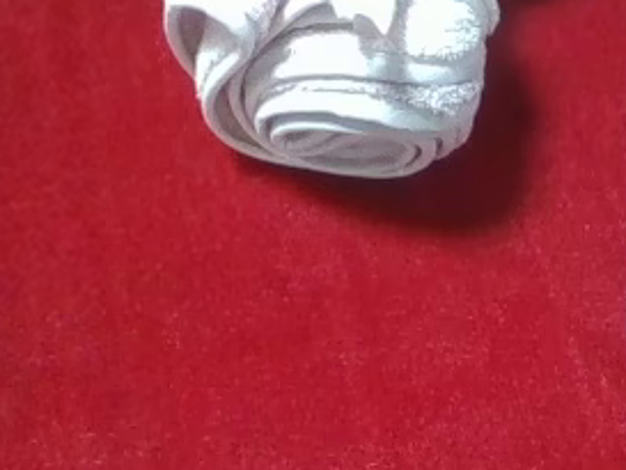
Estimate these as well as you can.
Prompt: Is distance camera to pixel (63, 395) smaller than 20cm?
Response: No

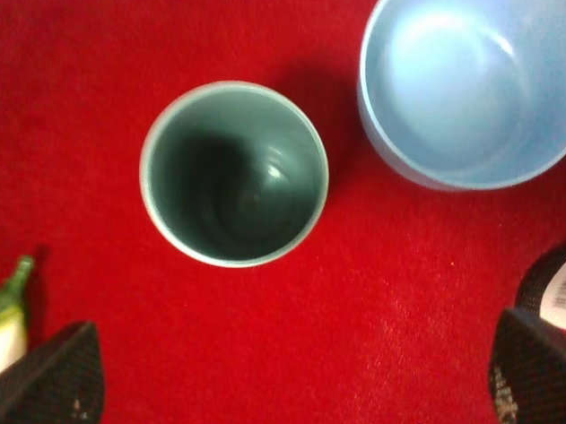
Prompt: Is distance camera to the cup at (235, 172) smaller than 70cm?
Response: Yes

